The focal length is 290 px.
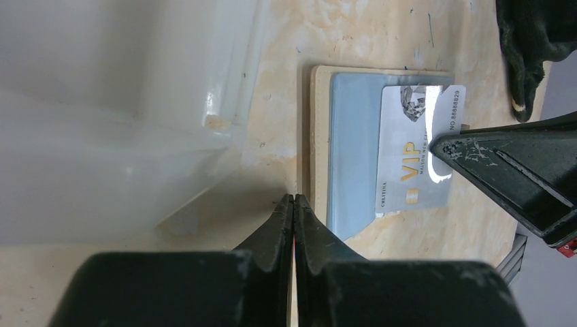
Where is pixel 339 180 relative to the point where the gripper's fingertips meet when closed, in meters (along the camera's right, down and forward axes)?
(0.026, -0.009, 0.018)

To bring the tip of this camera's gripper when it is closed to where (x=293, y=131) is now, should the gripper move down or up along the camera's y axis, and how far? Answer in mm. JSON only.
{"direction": "up", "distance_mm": 35}

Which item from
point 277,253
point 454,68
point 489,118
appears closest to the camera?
point 277,253

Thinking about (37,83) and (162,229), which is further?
(162,229)

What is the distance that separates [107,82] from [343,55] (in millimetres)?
113

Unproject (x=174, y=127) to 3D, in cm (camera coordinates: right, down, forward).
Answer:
(-4.4, -1.3, 10.9)

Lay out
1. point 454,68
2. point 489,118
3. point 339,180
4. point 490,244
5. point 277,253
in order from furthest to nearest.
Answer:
1. point 490,244
2. point 489,118
3. point 454,68
4. point 339,180
5. point 277,253

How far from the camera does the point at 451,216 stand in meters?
0.304

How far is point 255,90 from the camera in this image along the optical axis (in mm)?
128

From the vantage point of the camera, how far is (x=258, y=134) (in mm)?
134

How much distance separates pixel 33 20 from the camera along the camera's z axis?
0.262ft

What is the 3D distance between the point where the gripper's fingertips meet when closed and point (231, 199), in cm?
3.3

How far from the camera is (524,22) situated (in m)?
0.270

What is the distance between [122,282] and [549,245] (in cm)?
21.4

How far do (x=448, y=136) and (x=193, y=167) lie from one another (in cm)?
15.7

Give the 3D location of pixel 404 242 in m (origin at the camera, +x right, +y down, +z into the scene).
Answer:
(0.094, 0.067, 0.248)

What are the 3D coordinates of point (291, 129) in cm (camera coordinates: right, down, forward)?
(-0.1, -1.7, 14.5)

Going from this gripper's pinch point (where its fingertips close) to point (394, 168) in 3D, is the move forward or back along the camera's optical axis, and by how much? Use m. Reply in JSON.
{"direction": "forward", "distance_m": 0.043}

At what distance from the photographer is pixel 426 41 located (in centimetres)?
20.7

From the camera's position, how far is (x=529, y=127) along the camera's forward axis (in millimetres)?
176

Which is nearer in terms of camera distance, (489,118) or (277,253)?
(277,253)

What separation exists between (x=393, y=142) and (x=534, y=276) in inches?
24.52

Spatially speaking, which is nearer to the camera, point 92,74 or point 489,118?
point 92,74

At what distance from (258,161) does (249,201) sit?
19 millimetres

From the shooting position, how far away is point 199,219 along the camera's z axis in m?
0.124

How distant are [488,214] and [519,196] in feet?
0.804

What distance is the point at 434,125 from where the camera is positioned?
0.186m
